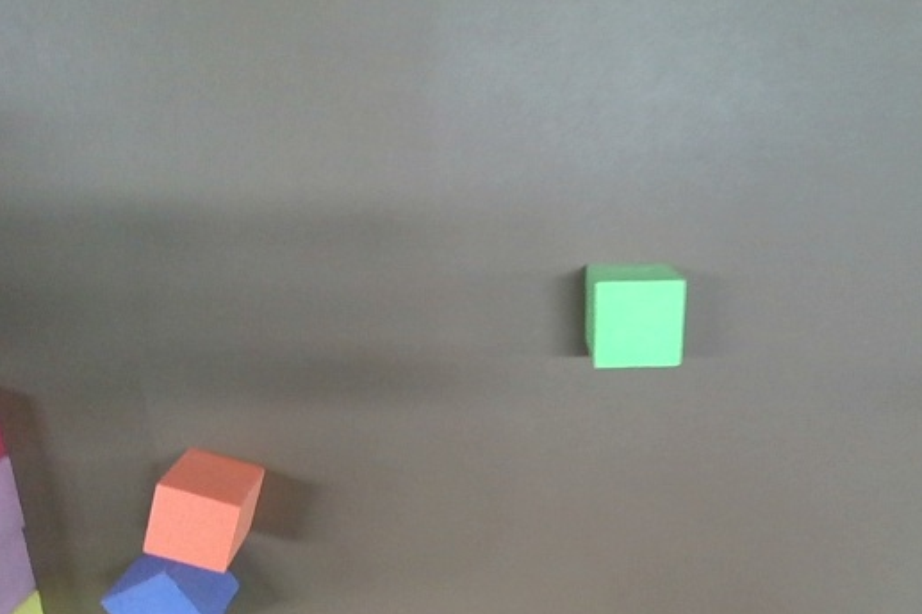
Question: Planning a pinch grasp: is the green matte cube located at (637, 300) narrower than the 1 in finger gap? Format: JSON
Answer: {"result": false}

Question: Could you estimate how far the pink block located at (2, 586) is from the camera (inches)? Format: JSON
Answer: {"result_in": 20.9}

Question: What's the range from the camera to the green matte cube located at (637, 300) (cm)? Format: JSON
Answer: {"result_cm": 46.5}

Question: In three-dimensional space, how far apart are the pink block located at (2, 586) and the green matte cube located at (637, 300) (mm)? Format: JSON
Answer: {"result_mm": 533}

